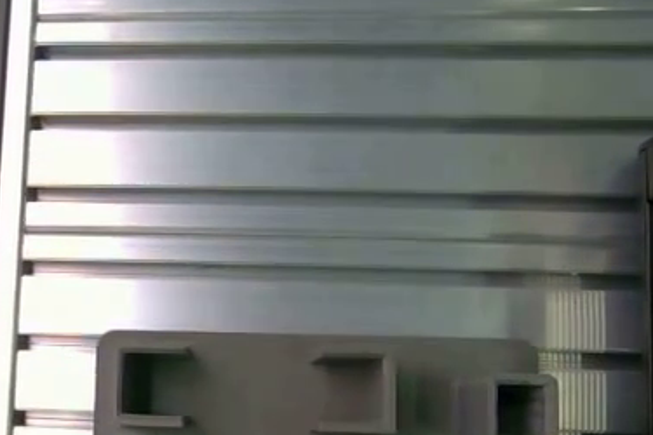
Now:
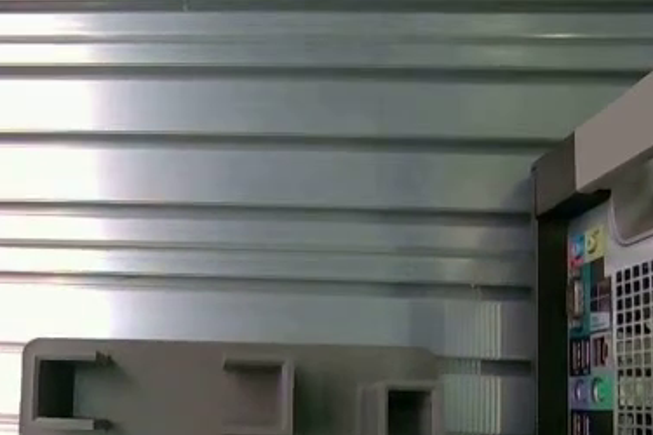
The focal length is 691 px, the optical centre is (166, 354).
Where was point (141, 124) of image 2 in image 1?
[222, 106]
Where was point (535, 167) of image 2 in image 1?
[644, 149]
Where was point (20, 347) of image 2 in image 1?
[93, 340]
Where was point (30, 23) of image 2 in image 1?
[101, 1]
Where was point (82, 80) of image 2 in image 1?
[158, 60]
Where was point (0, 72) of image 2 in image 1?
[70, 51]
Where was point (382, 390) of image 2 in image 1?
[491, 385]
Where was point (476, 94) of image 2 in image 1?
[576, 72]
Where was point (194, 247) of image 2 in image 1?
[277, 235]
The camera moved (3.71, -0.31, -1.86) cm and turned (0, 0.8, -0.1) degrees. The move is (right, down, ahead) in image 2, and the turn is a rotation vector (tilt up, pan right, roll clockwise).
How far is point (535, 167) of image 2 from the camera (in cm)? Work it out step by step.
Match in image 1: (644, 149)
Lens distortion: too large to triangulate
Depth ≈ 34.9 cm
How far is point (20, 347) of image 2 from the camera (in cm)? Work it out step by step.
Match in image 1: (93, 340)
Lens distortion: small
Without the rotation = (93, 340) rotated by (0, -0.8, 0.1) degrees = (83, 340)
Disparity in x = 83 - 20 = 63 px
Pixels from centre = 83 - 166 = -83 px
Depth = (focal length · move right - pixels from centre · move ahead) / disparity = (691 · 3.71 - (-83) · (-1.86)) / 63 = (2563.61 - 154.38) / 63 = 2409.23 / 63 = 38.2 cm
